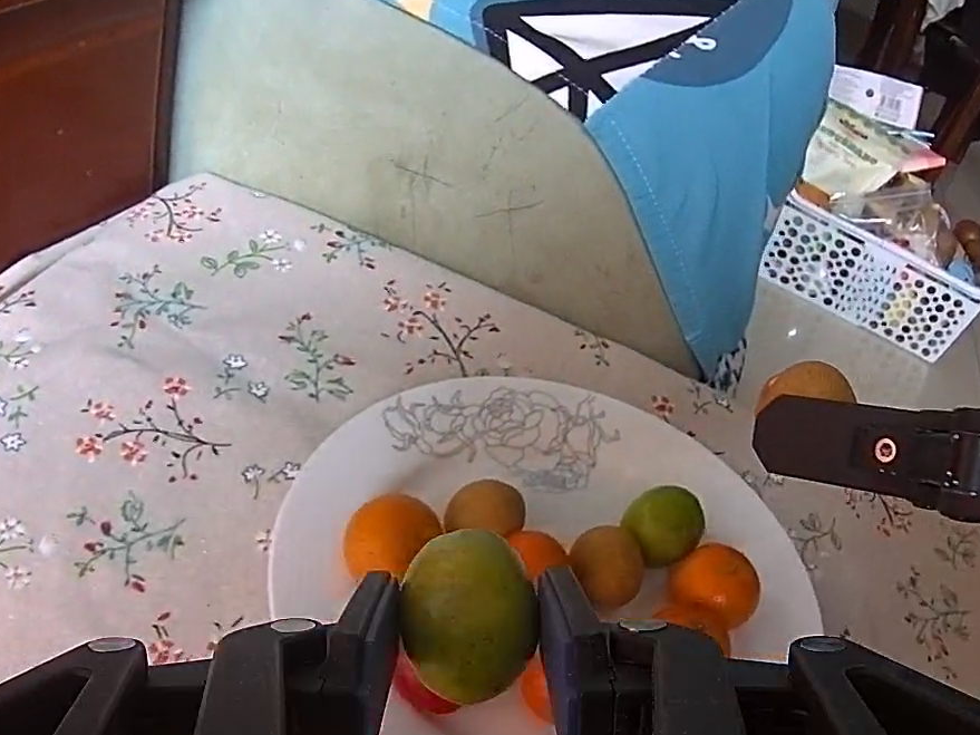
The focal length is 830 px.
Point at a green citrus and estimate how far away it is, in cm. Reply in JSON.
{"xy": [665, 523], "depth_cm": 29.5}
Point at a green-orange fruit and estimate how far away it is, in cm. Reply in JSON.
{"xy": [469, 612], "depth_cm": 13.9}
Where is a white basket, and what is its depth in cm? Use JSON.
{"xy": [876, 278], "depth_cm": 116.8}
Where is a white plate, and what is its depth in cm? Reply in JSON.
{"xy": [765, 568], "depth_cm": 31.2}
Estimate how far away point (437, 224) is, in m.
0.41
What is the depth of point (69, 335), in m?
0.33
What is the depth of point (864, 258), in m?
1.16
